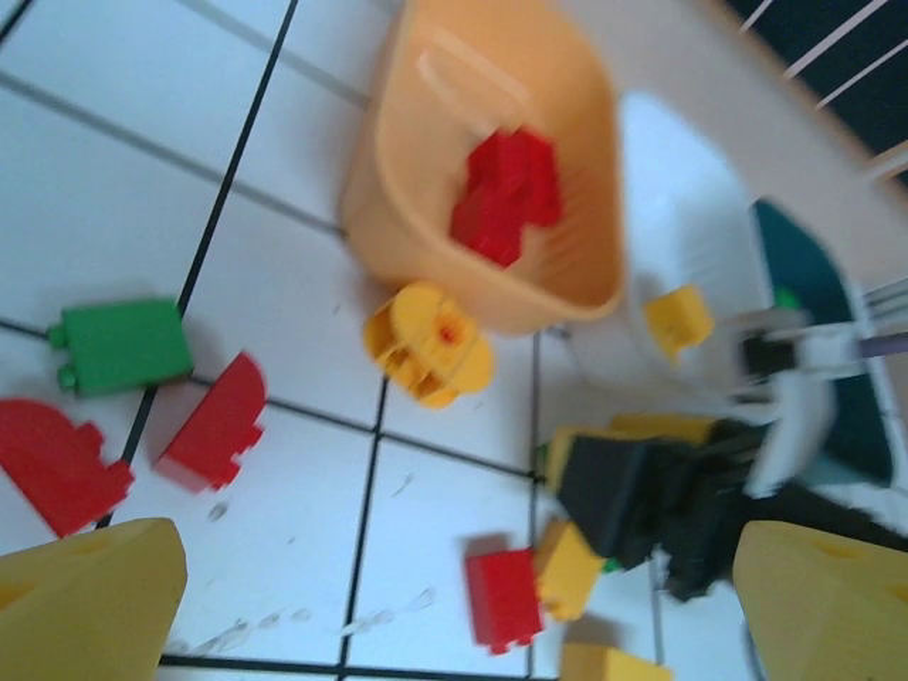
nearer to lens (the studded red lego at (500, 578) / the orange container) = The studded red lego
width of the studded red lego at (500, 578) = 3cm
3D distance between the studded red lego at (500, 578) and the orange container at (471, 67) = 34cm
